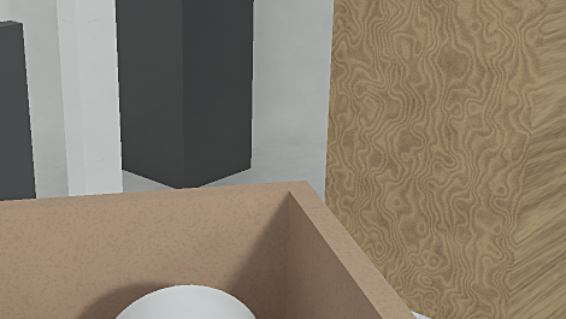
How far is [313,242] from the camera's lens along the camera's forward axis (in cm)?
47.1

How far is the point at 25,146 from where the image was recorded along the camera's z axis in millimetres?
909

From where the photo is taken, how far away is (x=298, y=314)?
0.509 metres

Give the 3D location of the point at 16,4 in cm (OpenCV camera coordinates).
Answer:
(-78.9, -45.9, 273.7)

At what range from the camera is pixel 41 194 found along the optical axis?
270.2cm

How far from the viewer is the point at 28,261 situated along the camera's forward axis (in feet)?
1.598

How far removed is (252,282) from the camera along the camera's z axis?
52.5 centimetres

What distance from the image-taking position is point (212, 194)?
50.4 cm

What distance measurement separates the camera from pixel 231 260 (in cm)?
51.8

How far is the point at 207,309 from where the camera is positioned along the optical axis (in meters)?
0.446
